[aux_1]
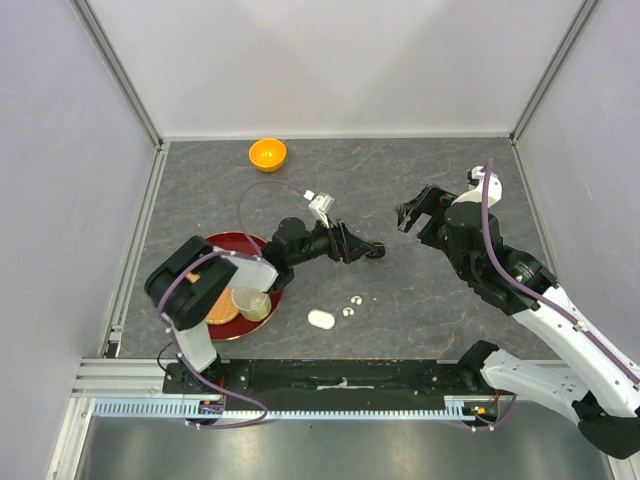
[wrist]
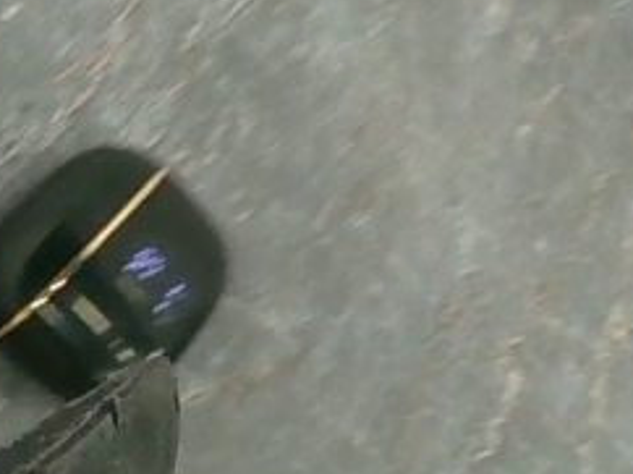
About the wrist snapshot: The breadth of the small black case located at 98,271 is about 50mm.
